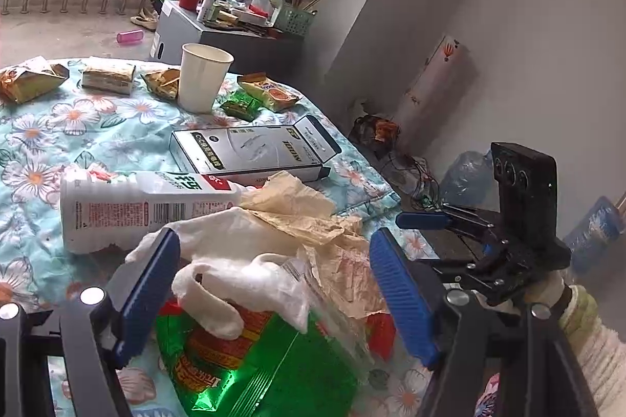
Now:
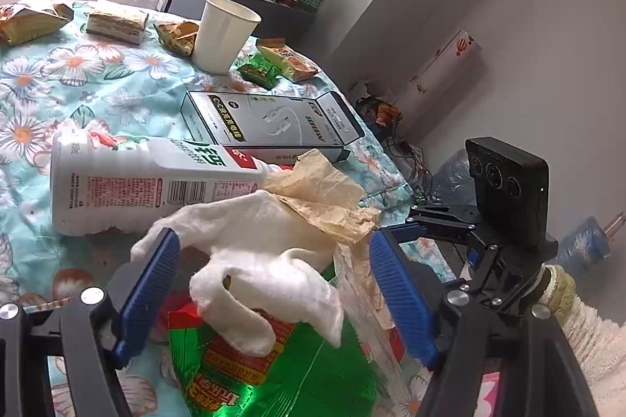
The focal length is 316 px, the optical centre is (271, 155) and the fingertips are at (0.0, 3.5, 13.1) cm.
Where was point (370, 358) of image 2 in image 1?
[340, 344]
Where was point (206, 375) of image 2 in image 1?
[193, 363]
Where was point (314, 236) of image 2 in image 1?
[284, 241]
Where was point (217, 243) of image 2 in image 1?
[197, 251]
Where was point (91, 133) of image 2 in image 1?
[90, 171]
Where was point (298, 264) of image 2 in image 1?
[267, 265]
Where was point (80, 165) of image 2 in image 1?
[81, 195]
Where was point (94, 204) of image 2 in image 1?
[95, 225]
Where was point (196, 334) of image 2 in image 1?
[177, 322]
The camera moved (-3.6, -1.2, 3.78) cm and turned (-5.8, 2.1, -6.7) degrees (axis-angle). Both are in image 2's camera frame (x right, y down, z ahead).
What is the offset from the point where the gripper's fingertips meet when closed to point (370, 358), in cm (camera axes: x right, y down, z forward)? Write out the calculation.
Same point in image 1: (340, 344)
Lens distortion: too large to triangulate
Depth by eye ≈ 16.0 cm
Right of the camera ≈ 6.2 cm
Down from the camera ≈ 12.6 cm
Offset = (right, down, depth) - fingertips = (6.2, 12.6, 16.0) - (0.0, 3.5, 13.1) = (6.2, 9.1, 2.9) cm
Would the fingertips close on that exact spot? no
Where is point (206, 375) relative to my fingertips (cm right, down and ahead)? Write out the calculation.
Same point in image 1: (193, 363)
Lens distortion: significant, but it mostly cancels in the depth
Without the rotation = (193, 363) rotated by (5.8, -2.1, 6.7) degrees = (164, 311)
Disparity in y = 311 - 375 = -64 px
Pixels from centre = 311 - 155 = 156 px
Depth = (focal length * move down - pixels from centre * move ahead) / disparity = (316 * (-1.2) - 156 * 3.78) / (-64) = (-379.2 - 589.68) / (-64) = -968.88 / (-64) = 15.1 cm
Right of the camera ≈ -3.8 cm
Down from the camera ≈ 13.0 cm
Offset = (right, down, depth) - fingertips = (-3.8, 13.0, 15.1) - (0.0, 3.5, 13.1) = (-3.8, 9.5, 2.0) cm
Would the fingertips close on that exact spot? no
